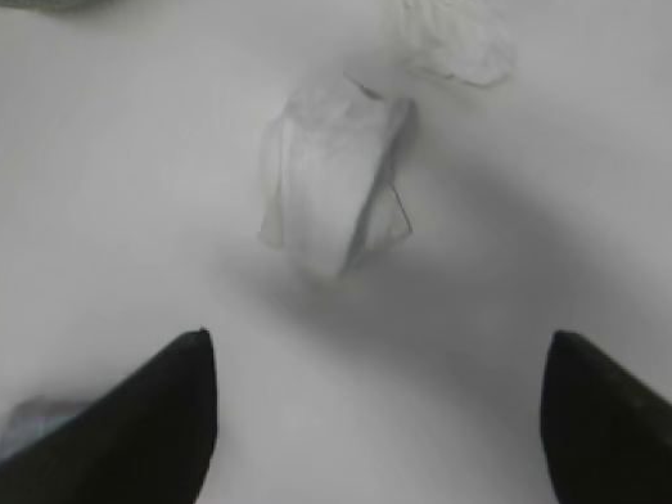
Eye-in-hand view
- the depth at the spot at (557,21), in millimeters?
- 251 millimeters
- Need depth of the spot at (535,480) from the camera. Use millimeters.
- 253 millimeters
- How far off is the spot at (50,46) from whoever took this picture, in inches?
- 9.8 inches
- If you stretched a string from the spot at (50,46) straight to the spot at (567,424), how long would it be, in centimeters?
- 23.3 centimeters
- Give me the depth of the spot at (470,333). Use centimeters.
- 25.2 centimeters
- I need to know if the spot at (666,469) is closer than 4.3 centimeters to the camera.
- no
